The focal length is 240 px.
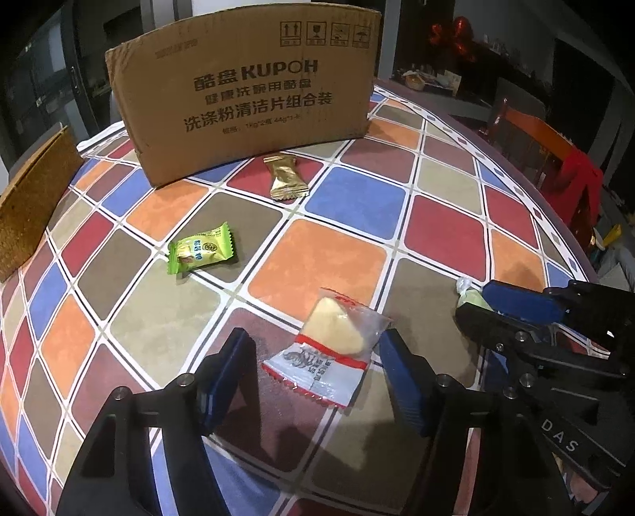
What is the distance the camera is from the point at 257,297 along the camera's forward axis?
0.136 m

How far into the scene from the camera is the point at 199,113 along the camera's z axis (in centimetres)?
15.4

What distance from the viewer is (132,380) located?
0.337ft

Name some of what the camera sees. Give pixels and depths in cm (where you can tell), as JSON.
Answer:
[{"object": "candy", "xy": [470, 296], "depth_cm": 12.6}, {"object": "bright green packet", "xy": [201, 248], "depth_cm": 13.8}, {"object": "wicker basket", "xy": [32, 199]}, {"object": "chequered tablecloth", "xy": [337, 254], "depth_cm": 15.3}, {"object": "gold packet", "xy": [286, 177], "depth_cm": 18.3}, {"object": "tall cardboard box", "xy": [246, 91], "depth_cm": 15.5}]

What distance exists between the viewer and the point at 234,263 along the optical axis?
14.8 centimetres

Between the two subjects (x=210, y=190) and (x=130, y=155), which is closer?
(x=210, y=190)

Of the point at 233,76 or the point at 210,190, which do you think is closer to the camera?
the point at 233,76

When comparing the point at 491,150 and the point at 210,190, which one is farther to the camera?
the point at 491,150

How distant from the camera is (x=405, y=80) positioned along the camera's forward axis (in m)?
1.583

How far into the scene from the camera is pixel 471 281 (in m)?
0.143

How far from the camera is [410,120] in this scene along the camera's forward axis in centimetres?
29.0

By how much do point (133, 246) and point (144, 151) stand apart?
84mm

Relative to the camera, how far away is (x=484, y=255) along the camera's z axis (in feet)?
0.512

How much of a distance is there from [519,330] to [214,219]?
0.664 feet

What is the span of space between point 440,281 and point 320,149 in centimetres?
17.0

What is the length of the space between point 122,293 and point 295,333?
0.127 metres

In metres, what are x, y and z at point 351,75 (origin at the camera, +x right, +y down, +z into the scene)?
(0.034, -0.179, 0.170)

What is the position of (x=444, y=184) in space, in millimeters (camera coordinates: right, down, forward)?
(125, -82, 202)
